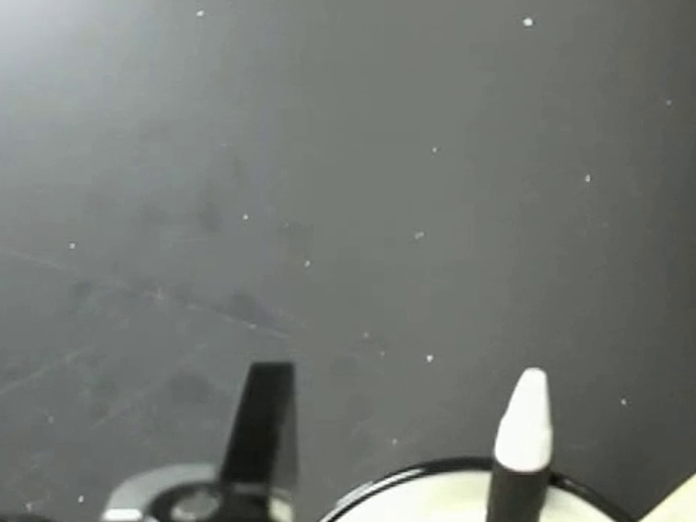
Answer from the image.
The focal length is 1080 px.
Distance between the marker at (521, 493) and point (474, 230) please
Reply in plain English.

The 3D distance between the marker at (521, 493) and point (474, 230) comes to 13.9 cm.

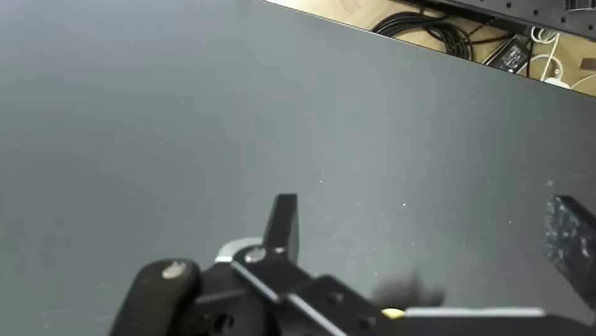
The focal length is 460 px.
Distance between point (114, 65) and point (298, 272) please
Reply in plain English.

The 3D distance between point (114, 65) and point (298, 272) comes to 64.0 cm.

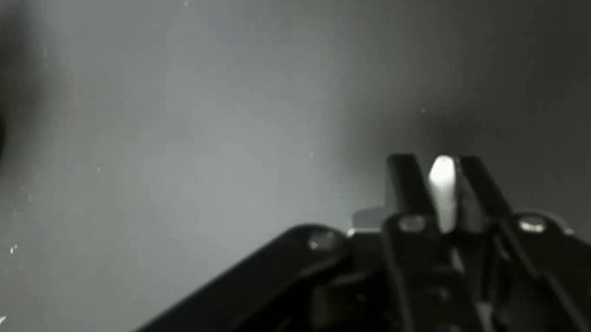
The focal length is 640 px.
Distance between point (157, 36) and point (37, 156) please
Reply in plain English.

The 3D distance between point (157, 36) and point (37, 156) comes to 6.4 cm.

